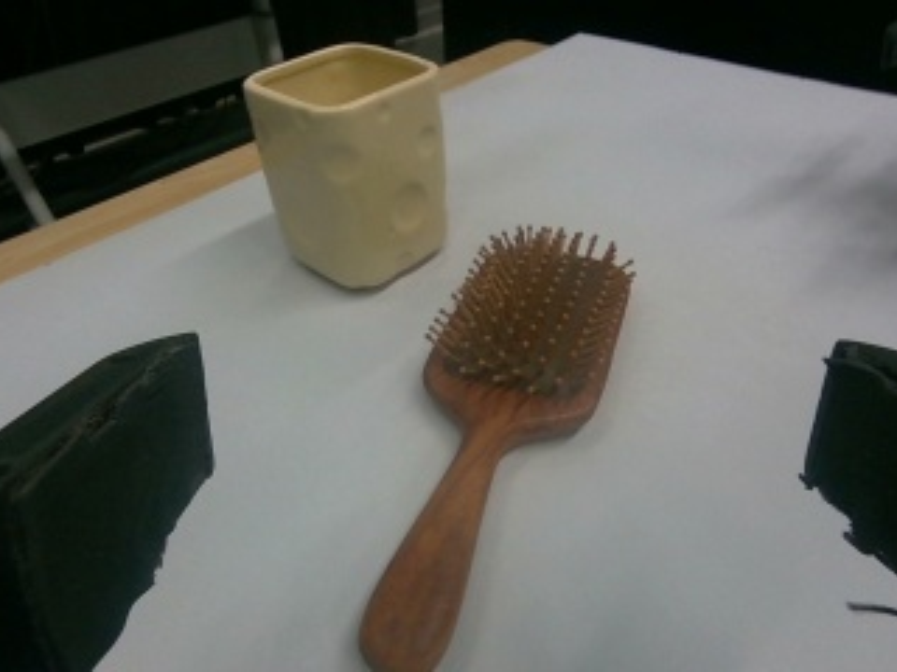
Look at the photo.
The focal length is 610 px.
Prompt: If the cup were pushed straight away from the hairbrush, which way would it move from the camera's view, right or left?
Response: left

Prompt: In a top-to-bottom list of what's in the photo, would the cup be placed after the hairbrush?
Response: no

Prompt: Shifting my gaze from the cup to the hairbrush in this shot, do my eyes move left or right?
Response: right

